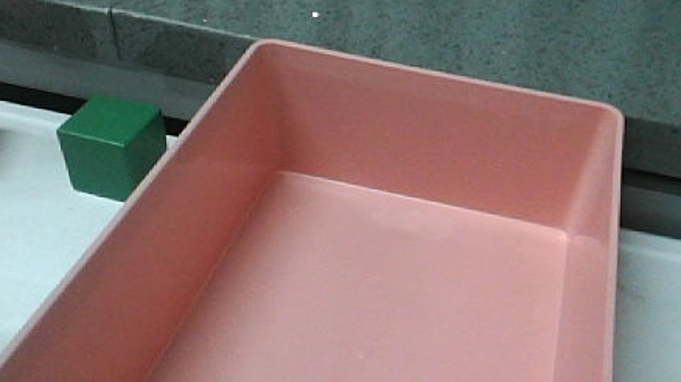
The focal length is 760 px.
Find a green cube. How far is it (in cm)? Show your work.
Position in the image: (112, 140)
Endpoints: (101, 196), (118, 98)
Apparent size = √((118 - 101)² + (196 - 98)²) = 99 px
True size ≈ 6.8 cm
Distance = focal length · true size / apparent size = 760 · 6.8 / 99 = 52.2 cm
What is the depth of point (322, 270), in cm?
48.8
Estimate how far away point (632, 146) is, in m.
0.503
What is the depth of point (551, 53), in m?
0.543
